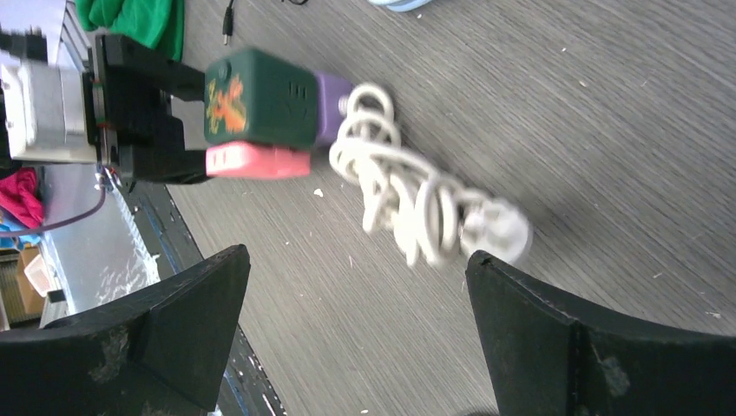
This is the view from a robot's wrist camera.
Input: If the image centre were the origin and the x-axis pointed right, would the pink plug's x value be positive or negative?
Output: Negative
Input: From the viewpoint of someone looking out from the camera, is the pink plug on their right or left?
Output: Left
